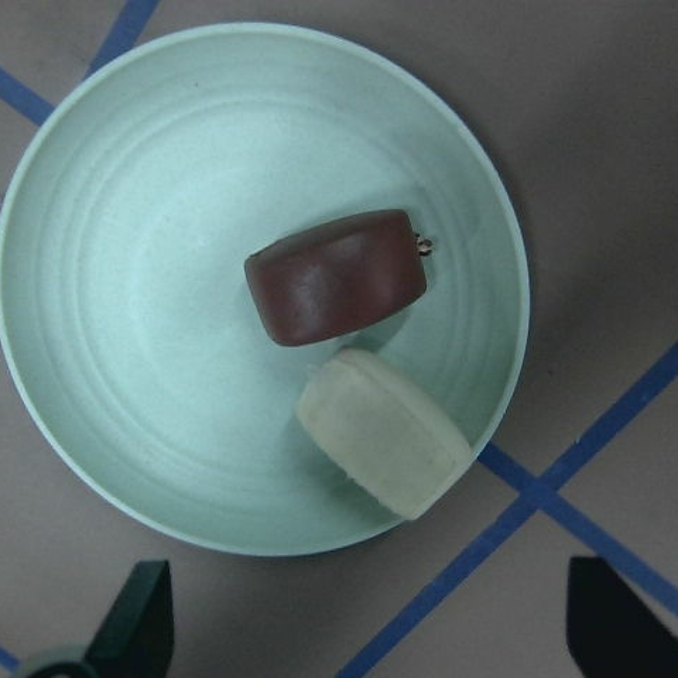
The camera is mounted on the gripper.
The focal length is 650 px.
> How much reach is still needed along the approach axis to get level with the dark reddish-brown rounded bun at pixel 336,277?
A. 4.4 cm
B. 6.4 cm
B
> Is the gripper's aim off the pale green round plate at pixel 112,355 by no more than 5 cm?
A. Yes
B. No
B
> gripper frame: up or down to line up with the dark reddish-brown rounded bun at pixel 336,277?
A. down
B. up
B
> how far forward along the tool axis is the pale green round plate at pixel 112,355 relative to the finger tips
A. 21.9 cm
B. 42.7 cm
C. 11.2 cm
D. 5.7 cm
C
